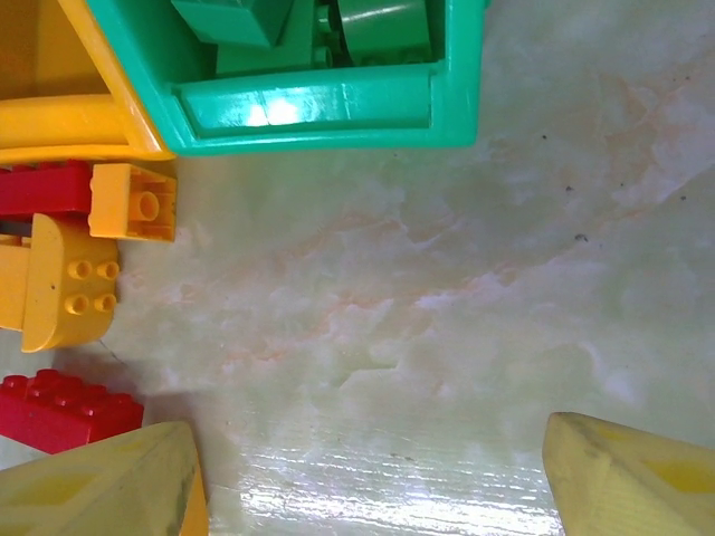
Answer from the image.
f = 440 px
The green container at (410,105) stays put; if you carried the green lego at (251,22) there, would you move it right or left across the image?
Right.
Toward which side of the frame must the green lego at (251,22) be moved to get to the orange-yellow bin at (70,105)? Say left or right.
Left.
